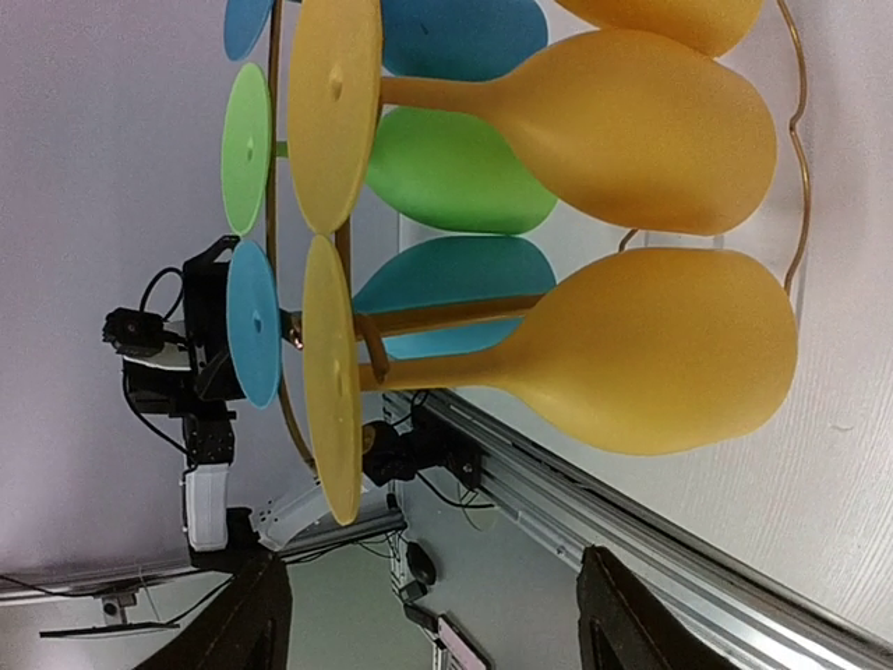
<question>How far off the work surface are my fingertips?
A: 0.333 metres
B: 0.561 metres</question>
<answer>A: 0.333 metres</answer>
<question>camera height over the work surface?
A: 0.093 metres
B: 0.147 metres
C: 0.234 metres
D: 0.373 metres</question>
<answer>D: 0.373 metres</answer>
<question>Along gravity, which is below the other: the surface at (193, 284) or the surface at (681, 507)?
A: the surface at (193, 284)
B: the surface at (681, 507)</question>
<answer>B: the surface at (681, 507)</answer>
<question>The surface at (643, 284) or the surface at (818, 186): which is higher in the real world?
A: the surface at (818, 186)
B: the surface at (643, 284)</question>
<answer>B: the surface at (643, 284)</answer>
